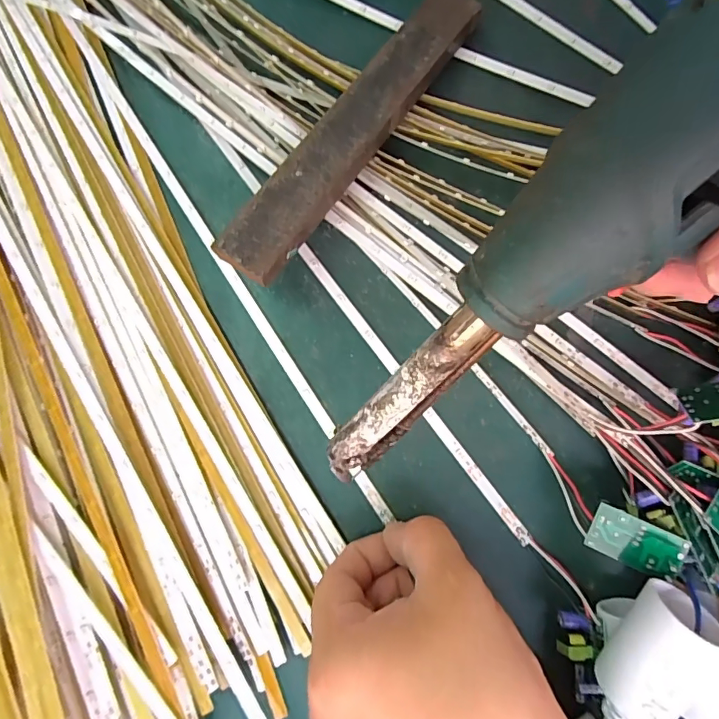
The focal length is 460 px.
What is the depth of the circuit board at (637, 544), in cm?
19.2
